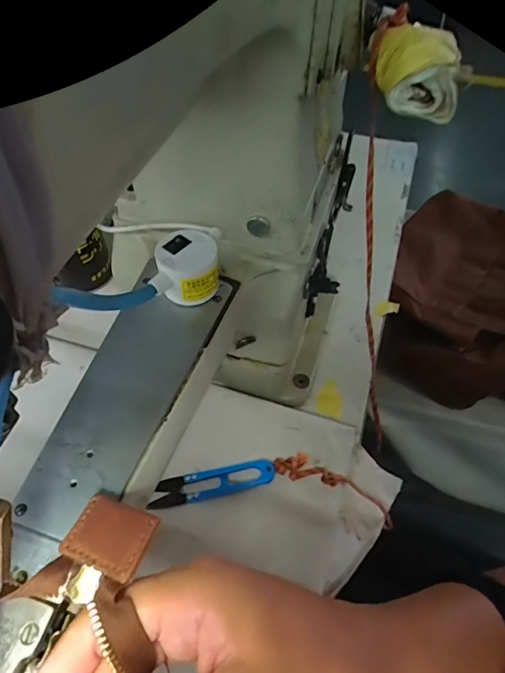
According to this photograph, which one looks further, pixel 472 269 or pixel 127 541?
pixel 472 269

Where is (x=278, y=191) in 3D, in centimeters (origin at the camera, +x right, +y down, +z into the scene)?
(1.5, -8.6, 26.2)

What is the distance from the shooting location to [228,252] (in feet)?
0.978

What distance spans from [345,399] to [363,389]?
0.067ft

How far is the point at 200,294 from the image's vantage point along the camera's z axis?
0.269 m

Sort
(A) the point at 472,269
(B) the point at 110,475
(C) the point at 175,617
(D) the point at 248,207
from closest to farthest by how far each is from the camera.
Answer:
1. (C) the point at 175,617
2. (B) the point at 110,475
3. (D) the point at 248,207
4. (A) the point at 472,269

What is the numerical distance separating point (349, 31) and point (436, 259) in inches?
19.91

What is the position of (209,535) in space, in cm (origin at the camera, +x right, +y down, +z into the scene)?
(-3.2, 14.5, 32.5)

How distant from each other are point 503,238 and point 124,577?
0.745m

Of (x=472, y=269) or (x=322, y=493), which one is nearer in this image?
(x=322, y=493)

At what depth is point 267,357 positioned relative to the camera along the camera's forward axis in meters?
0.361

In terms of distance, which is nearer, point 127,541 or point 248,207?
point 127,541

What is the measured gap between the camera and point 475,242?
725 millimetres

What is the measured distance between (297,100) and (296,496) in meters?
0.268

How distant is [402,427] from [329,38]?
22.28 inches

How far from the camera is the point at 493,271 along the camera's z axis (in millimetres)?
668

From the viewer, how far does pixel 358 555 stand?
13.56 inches

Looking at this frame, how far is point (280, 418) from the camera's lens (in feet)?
1.234

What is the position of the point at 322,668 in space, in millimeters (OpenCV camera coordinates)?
(26, 123, 165)

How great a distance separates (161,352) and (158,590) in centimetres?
12.3

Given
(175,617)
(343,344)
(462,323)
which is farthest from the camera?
(462,323)

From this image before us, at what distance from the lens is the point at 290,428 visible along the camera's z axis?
0.370 m

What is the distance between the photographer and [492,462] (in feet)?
2.255
